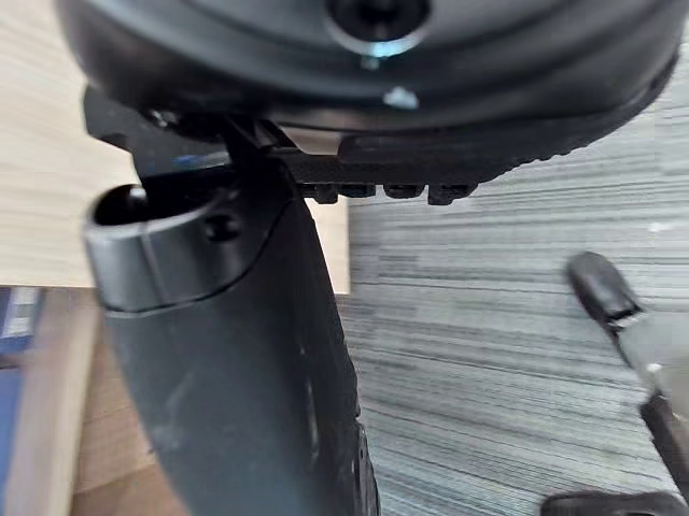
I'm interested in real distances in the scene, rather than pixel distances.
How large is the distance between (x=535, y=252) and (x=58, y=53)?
2.274ft

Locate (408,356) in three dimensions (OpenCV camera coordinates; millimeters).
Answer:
(118, 195, 675)

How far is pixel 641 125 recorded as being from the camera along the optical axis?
511 mm

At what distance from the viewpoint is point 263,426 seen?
2.42 inches

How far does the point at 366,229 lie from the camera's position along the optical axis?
0.754 meters

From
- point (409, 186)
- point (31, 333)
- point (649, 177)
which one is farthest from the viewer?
point (649, 177)

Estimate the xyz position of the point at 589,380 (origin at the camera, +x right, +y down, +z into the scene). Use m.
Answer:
(0.381, 0.188, 0.520)

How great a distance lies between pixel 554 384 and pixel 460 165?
61.1cm

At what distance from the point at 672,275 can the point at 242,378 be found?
0.649 m

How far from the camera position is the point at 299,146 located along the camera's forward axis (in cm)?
6.5

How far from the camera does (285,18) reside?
0.041 meters

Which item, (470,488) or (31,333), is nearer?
(31,333)

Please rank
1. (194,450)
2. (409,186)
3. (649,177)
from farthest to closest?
1. (649,177)
2. (409,186)
3. (194,450)

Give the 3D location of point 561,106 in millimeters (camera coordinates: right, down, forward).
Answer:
(34, -25, 53)

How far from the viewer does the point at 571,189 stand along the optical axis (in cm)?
55.3

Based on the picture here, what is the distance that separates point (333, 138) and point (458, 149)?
24mm

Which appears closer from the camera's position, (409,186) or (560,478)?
(409,186)

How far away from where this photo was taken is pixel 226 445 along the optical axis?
61mm

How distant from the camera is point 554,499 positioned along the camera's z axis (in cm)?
53.0

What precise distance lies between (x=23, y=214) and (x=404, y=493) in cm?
74.8

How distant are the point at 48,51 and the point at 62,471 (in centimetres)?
48.0

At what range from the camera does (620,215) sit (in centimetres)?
51.6

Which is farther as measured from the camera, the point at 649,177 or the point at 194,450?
the point at 649,177
